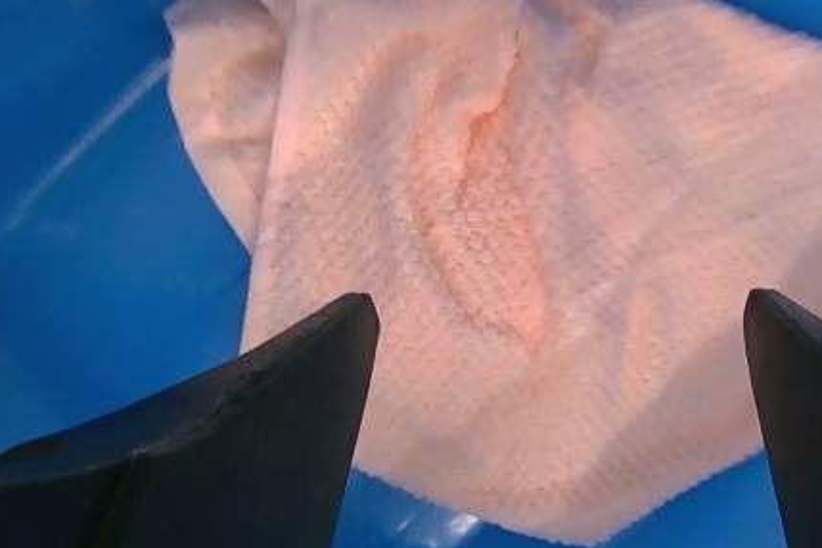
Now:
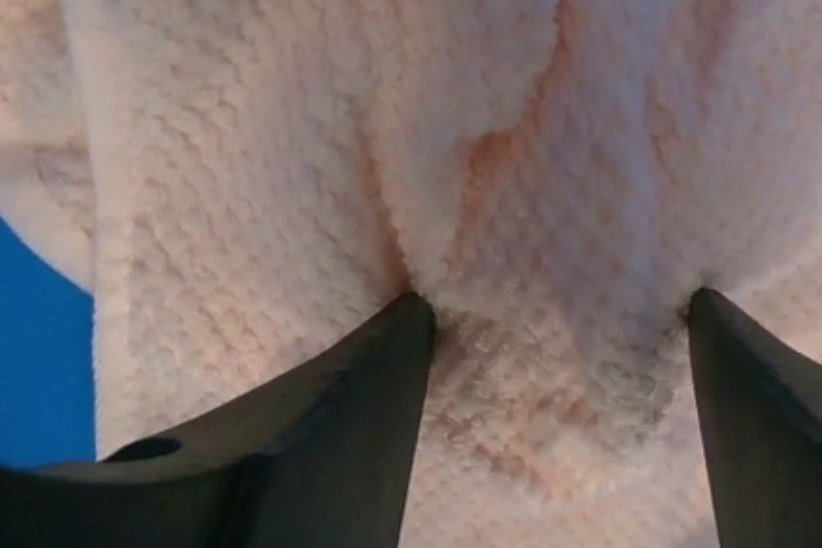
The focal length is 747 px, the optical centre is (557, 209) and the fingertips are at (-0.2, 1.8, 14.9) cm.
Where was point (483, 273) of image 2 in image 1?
[481, 199]
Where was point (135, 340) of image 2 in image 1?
[276, 256]
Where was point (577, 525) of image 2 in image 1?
[545, 395]
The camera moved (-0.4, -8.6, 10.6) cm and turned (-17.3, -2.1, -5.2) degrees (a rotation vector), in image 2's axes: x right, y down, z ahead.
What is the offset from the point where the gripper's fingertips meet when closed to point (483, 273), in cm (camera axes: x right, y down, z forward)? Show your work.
In image 1: (481, 199)
Lens distortion: small
Corrected for the turn = (481, 199) rotated by (17.3, 2.1, 5.2) degrees = (517, -40)
Disparity in y = -40 - 273 = -313 px
Pixels from centre = -40 - 209 = -249 px
Depth = (focal length × move down - pixels from centre × move ahead) / disparity = (747 × (-8.6) - (-249) × 10.6) / (-313) = (-6424.2 - (-2639.4)) / (-313) = -3784.8 / (-313) = 12.1 cm
Right of the camera = (x - centre x) × depth / focal length = (483 - 557) × 12.1 / 747 = -1.2 cm
Down from the camera = (y - centre y) × depth / focal length = (273 - 209) × 12.1 / 747 = 1.0 cm
From the fingertips = (right, down, depth) - fingertips = (-1.2, 1.0, 12.1) - (-0.2, 1.8, 14.9) = (-1.0, -0.8, -2.8) cm
Would closing now pinch that exact spot? no
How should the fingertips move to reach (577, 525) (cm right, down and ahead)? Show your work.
In image 1: (545, 395)
Lens distortion: small
Corrected for the turn = (545, 395) rotated by (17.3, 2.1, 5.2) degrees = (566, 165)
Disparity in y = 165 - 525 = -360 px
Pixels from centre = 165 - 209 = -44 px
Depth = (focal length × move down - pixels from centre × move ahead) / disparity = (747 × (-8.6) - (-44) × 10.6) / (-360) = (-6424.2 - (-466.4)) / (-360) = -5957.8 / (-360) = 16.5 cm
Right of the camera = (x - centre x) × depth / focal length = (577 - 557) × 16.5 / 747 = 0.4 cm
Down from the camera = (y - centre y) × depth / focal length = (525 - 209) × 16.5 / 747 = 7.0 cm
From the fingertips = (right, down, depth) - fingertips = (0.4, 7.0, 16.5) - (-0.2, 1.8, 14.9) = (0.6, 5.2, 1.6) cm
Would closing now pinch that exact spot? no
